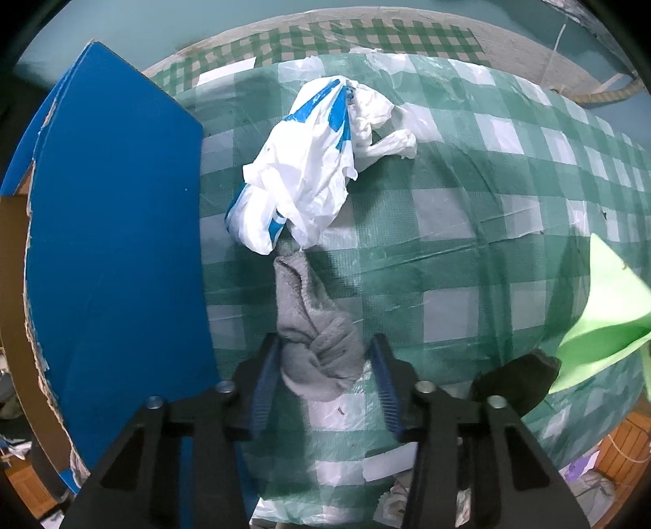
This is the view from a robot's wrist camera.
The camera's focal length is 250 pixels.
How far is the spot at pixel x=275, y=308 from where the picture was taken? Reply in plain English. 140 millimeters.
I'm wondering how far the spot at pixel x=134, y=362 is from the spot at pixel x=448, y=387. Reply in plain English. That's roughly 168 millimeters.
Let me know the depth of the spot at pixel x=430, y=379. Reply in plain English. The depth is 131 millimeters.
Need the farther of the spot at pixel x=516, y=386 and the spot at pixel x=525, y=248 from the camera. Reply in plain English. The spot at pixel x=525, y=248 lies farther out.
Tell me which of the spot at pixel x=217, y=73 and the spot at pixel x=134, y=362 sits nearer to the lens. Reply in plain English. That would be the spot at pixel x=134, y=362.
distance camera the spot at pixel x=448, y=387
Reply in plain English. Close to 130 millimeters.
